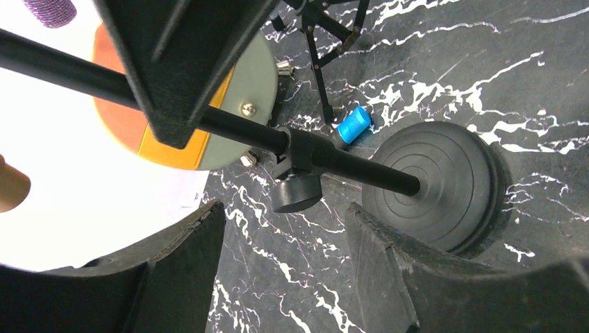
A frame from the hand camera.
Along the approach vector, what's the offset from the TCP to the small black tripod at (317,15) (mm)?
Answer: About 237 millimeters, forward only.
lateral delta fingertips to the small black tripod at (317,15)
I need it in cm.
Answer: Estimate: 3.2 centimeters to the right.
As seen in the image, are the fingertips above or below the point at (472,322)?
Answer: In the image, the fingertips are above the point at (472,322).
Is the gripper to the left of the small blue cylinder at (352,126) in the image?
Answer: yes
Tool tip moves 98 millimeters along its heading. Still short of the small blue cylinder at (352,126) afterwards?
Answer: yes
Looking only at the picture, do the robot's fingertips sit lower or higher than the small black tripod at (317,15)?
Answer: The robot's fingertips are lower in the picture.
